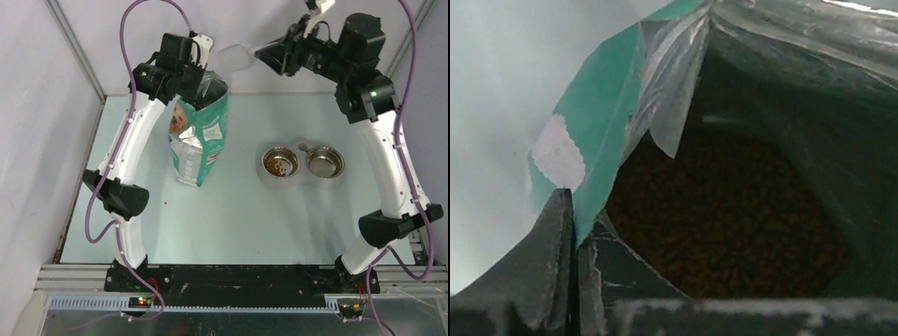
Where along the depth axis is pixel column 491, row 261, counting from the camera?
48.2 centimetres.
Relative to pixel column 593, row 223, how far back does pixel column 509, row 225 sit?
36.8 centimetres.
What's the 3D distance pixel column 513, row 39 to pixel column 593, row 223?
41.1 centimetres.
